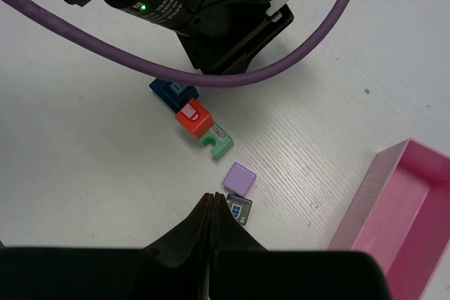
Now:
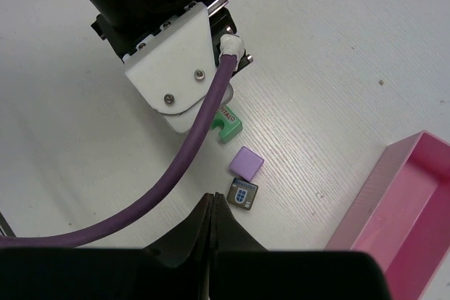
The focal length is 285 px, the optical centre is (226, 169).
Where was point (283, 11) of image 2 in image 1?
hidden
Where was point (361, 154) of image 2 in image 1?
[352, 162]
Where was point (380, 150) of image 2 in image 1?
[371, 157]
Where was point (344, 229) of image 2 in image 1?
[339, 239]
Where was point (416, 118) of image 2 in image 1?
[403, 123]
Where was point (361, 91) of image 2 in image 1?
[348, 101]
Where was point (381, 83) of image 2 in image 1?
[367, 91]
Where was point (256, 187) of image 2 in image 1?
[250, 201]
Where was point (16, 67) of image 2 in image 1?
[10, 96]
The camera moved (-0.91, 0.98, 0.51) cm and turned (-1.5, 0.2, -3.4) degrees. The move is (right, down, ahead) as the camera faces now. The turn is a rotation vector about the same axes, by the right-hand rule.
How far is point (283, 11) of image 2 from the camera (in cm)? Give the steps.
In image 1: hidden, so can't triangulate
Depth by eye ≈ 36.6 cm
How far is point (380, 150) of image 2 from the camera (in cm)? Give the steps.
In image 1: (371, 157)
Lens distortion: small
Without the rotation = (371, 157) rotated by (1.5, -0.2, 3.4) degrees = (371, 158)
Parallax in x = 371 − 380 = -9 px, too small to triangulate
Depth by eye ≈ 33.7 cm
